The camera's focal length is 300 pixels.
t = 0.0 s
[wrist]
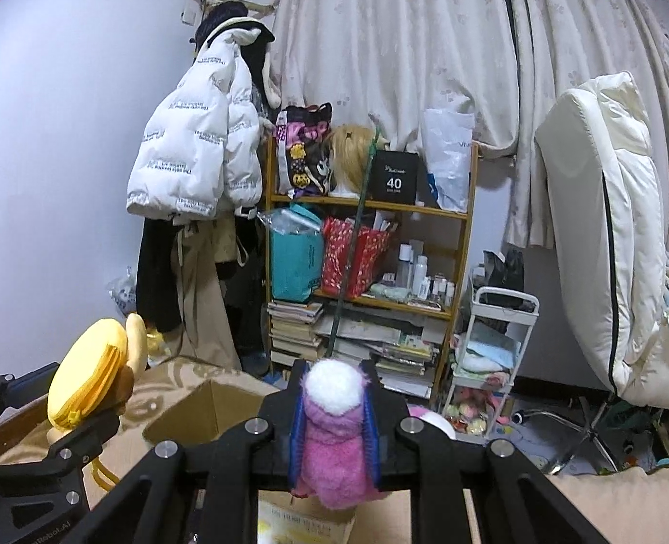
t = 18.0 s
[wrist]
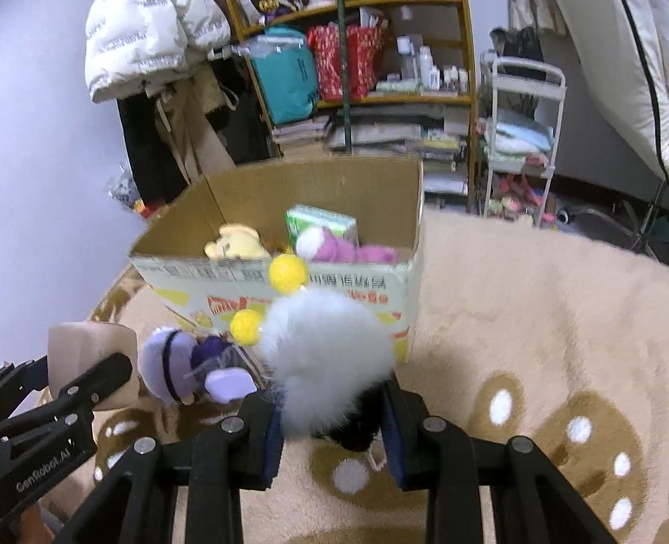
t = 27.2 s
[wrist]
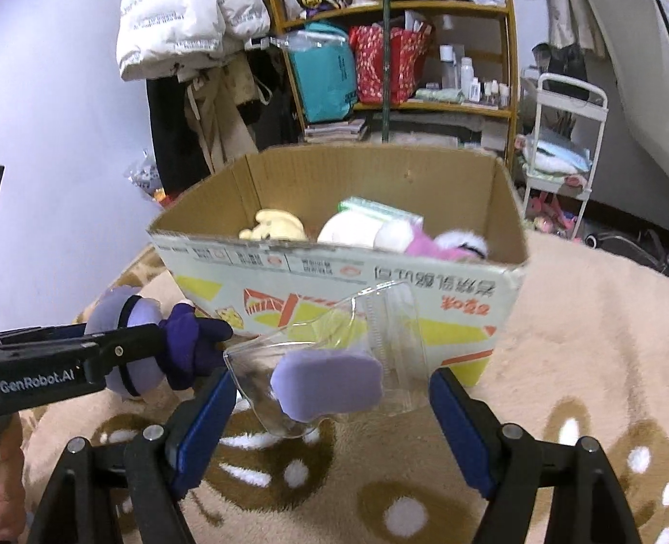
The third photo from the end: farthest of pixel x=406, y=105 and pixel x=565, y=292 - pixel x=406, y=105
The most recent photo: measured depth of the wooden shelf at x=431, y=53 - 72 cm
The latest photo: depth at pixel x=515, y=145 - 69 cm
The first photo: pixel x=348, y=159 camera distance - 94 cm
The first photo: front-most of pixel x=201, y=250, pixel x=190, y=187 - pixel x=190, y=187
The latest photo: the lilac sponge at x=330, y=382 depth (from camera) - 10 cm
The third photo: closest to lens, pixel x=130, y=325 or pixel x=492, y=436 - pixel x=492, y=436
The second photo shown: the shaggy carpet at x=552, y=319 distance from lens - 23 cm
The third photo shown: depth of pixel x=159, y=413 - 20 cm
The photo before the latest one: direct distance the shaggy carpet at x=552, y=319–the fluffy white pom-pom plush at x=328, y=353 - 26 cm
